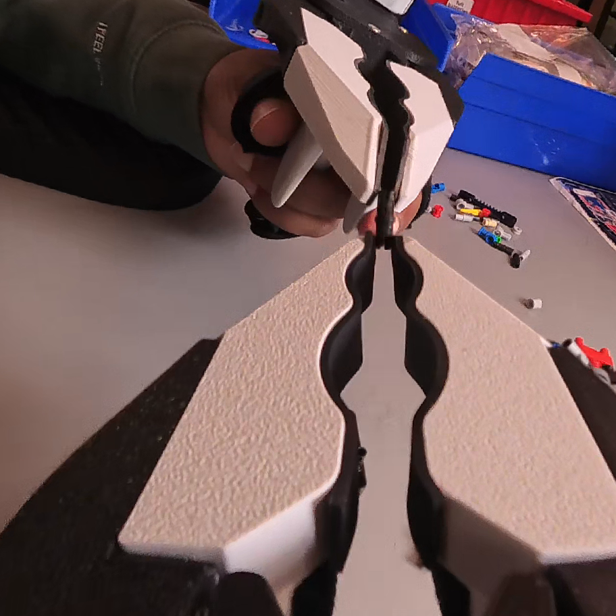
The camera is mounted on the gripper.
How much distance separates the camera from the spot at pixel [148, 357] in centimetres?
Answer: 24.9 centimetres
the depth at the spot at pixel [496, 560] in centimetres?
Answer: 6.6 centimetres
Which of the two, the spot at pixel [533, 444] or the spot at pixel [171, 88], is further from the camera?
Answer: The spot at pixel [171, 88]
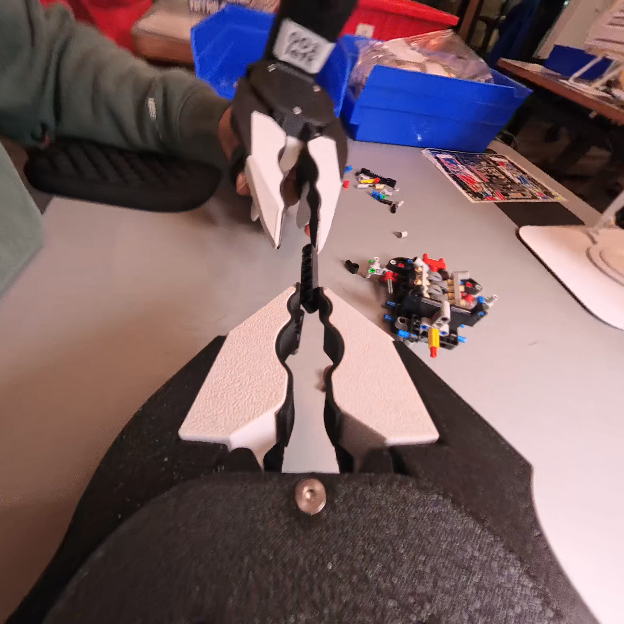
How much distance separates the camera from the partly built model at [435, 304] in centimetres?
Answer: 20.0 centimetres
the depth at the long black holed beam at [310, 278] in centimetres?
Answer: 14.5 centimetres
Which of the two, the instruction booklet at [489, 175] or the grey table at [135, 287], is further from the camera?
Answer: The instruction booklet
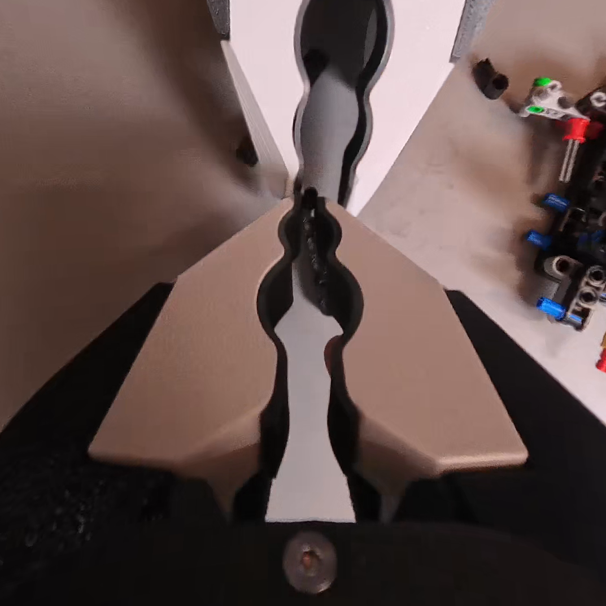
How much distance separates the camera from the spot at pixel [321, 450] in centimetres?
Answer: 18.6 centimetres
the depth at the spot at pixel [219, 147] in centimetres?
Answer: 18.4 centimetres
Which of the two, the spot at pixel [390, 209] or the spot at pixel [414, 314], is further from the camera?
Answer: The spot at pixel [390, 209]
